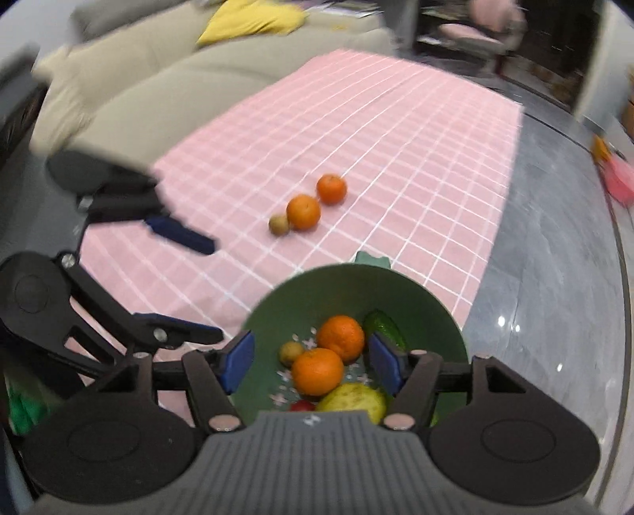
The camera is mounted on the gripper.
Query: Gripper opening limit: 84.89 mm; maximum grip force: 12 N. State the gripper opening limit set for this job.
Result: 84.89 mm
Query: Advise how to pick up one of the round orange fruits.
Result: Close the fingers gently around its middle so it isn't squashed and doesn't roll away.
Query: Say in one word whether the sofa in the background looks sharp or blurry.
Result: Blurry
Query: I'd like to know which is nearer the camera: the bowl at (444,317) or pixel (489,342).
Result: bowl at (444,317)
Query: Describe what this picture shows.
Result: A black gripper with blue-tipped fingers is held over a green bowl of fruit and vegetables, with more fruit on a pink checked cloth and a sofa behind.
